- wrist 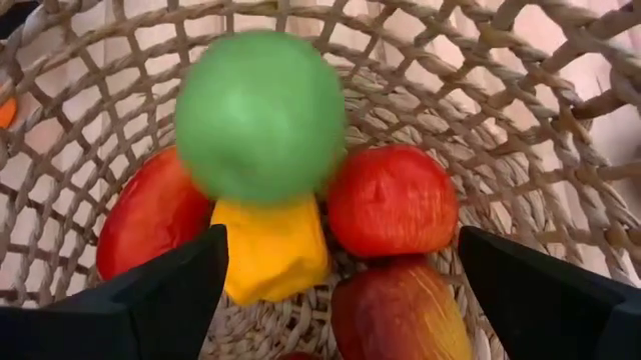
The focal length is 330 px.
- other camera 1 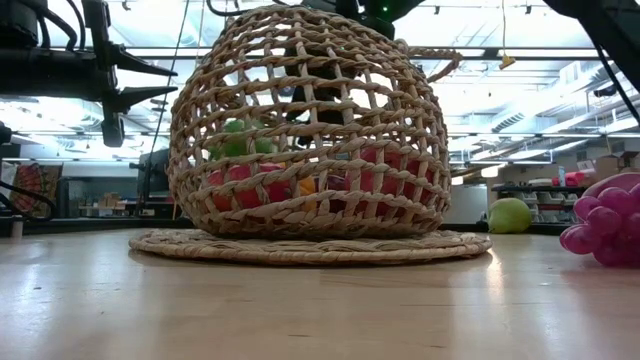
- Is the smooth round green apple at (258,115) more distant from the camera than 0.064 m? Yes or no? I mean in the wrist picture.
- Yes.
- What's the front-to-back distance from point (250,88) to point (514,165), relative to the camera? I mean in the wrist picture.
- 0.054 m.
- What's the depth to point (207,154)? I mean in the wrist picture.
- 0.126 m.
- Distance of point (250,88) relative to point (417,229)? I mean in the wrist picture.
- 0.104 m.
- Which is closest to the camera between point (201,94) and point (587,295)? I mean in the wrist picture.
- Point (587,295).
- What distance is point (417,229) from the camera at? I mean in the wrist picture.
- 0.162 m.
